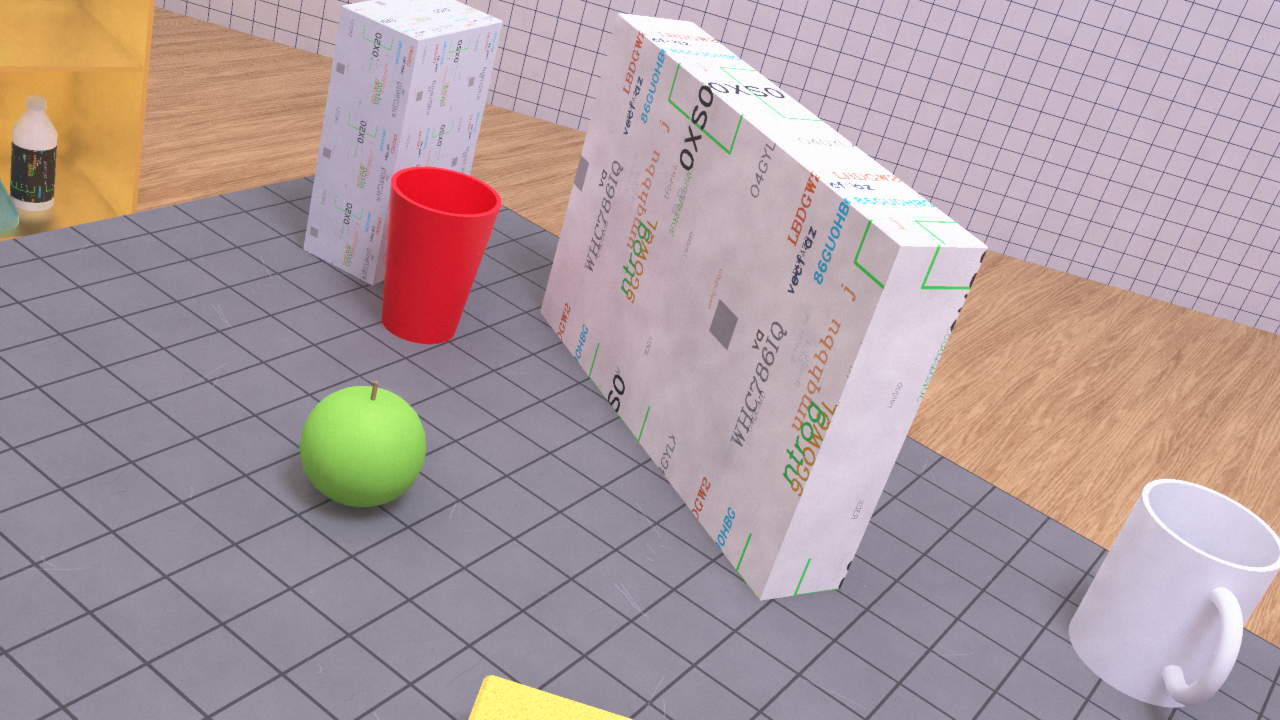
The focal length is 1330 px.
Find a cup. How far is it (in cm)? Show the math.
Location: (434, 250)
Endpoints: (435, 343), (447, 169)
Span in the image = √((447 - 435)² + (343 - 169)²) = 174 px
True span ≈ 10.9 cm
Depth = focal length · true span / span in the image = 1330 · 10.9 / 174 = 83.3 cm
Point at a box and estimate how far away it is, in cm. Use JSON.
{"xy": [394, 117], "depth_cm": 82.3}
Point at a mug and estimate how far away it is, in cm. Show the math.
Location: (1175, 594)
Endpoints: (1125, 692), (1231, 499)
Span in the image = √((1231 - 1125)² + (692 - 499)²) = 220 px
True span ≈ 12.1 cm
Depth = focal length · true span / span in the image = 1330 · 12.1 / 220 = 73.2 cm
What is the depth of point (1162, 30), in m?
2.941
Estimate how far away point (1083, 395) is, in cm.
264.7
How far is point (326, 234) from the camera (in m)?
0.880
